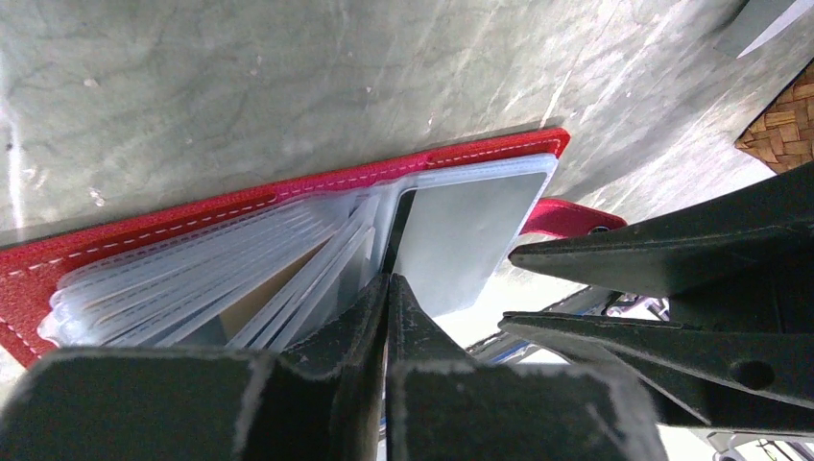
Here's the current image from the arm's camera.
(1) Advance the TCP 7 cm along its approach direction: would it remain short of the woven divider?
Solution: yes
(2) Left/right offset of the woven divider with respect to the end effector?
Solution: right: 23.5 cm
